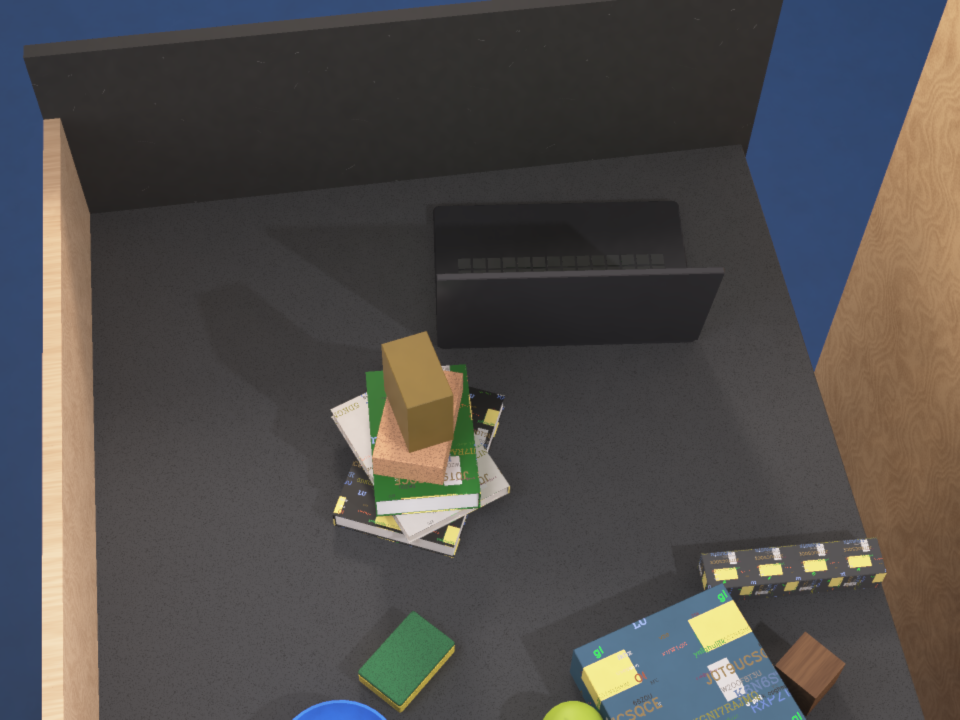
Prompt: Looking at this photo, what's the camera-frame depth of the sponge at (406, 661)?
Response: It's about 167cm away.

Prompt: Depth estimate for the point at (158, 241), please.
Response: It's 201cm away.

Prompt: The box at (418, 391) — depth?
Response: 164cm or so.

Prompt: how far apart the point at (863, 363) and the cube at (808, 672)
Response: I get 90cm.

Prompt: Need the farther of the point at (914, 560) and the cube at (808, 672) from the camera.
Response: The point at (914, 560), it's more distant.

